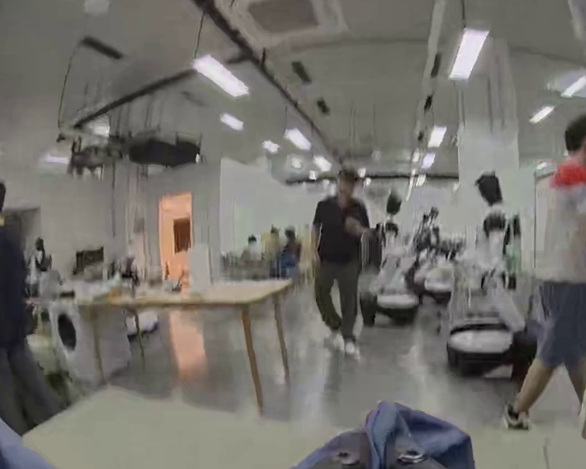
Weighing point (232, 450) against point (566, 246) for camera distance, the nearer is point (232, 450).
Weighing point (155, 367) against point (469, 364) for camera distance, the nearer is point (469, 364).
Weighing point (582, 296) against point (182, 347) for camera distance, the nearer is point (582, 296).
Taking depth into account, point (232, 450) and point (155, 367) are 2.5 metres apart.
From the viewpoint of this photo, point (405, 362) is 2.5 metres away.
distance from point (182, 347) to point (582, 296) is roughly 3.9 metres
